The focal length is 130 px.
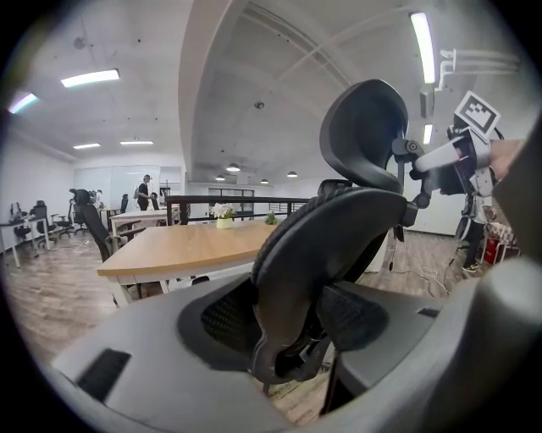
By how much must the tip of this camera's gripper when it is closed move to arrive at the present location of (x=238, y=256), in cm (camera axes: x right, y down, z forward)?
(-16.0, 11.5, 36.6)

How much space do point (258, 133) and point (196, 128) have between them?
6.452 ft

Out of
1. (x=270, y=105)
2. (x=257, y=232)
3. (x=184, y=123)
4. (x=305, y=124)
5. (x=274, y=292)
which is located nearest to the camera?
(x=274, y=292)

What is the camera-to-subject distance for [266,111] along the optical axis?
2.759 metres

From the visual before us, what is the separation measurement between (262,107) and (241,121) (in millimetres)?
1482

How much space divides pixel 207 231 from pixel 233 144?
15.172ft

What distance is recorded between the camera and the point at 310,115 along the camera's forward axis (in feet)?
9.474

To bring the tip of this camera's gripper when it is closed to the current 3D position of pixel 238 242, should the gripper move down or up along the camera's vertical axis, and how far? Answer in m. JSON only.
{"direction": "down", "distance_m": 0.088}

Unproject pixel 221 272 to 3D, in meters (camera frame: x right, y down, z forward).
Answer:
(-0.695, 0.738, 1.442)

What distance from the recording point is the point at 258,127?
11.380 feet

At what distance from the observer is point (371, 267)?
4.768 ft

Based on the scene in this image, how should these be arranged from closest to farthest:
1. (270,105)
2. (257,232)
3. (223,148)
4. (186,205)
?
1. (257,232)
2. (186,205)
3. (270,105)
4. (223,148)

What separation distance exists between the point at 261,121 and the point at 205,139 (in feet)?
6.884

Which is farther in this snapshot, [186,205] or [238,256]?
[186,205]

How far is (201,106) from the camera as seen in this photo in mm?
2289

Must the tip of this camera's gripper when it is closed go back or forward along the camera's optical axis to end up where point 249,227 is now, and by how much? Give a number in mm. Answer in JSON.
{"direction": "forward", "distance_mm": 874}

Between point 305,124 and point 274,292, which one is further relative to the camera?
point 305,124

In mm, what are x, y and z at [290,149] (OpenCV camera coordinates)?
(542, -2712, 4983)

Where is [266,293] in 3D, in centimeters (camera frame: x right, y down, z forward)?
(-0.7, 5.0, 7.2)

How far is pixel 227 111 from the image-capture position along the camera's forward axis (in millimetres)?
2616

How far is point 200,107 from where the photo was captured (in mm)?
2297

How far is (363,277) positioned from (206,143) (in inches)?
223.64

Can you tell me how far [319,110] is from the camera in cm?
264.0

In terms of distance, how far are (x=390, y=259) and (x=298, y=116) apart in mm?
3955

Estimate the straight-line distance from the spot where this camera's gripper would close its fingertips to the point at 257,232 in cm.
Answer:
74.7

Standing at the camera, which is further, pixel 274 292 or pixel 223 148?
pixel 223 148

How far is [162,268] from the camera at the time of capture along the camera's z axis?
0.310 meters
